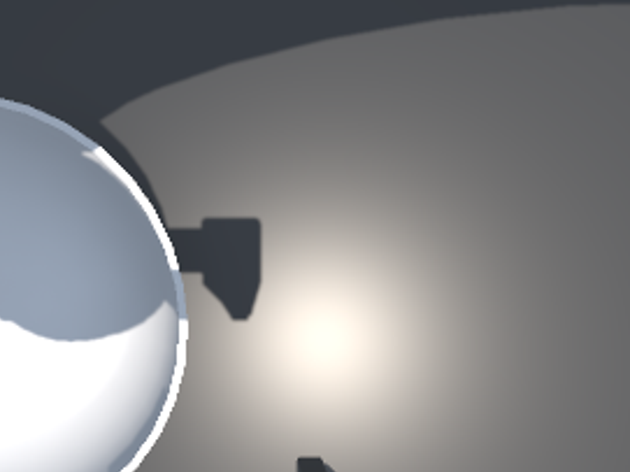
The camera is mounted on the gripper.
Estimate the true distance between the spot at pixel x=456, y=456 and the spot at pixel x=603, y=282. 4.2 in.
What's the z-distance of the spot at pixel x=87, y=91 from the camera? 11.4 in.
How far away does the spot at pixel x=263, y=245 sit from the point where this was shot? 11.7 in.
Depth of the spot at pixel x=603, y=282 from the viewer? 12.4 in.
How far is it from the spot at pixel x=263, y=245 over to the spot at pixel x=87, y=91? 4.2 in.
Report the depth value at the spot at pixel x=456, y=456. 12.2 in.
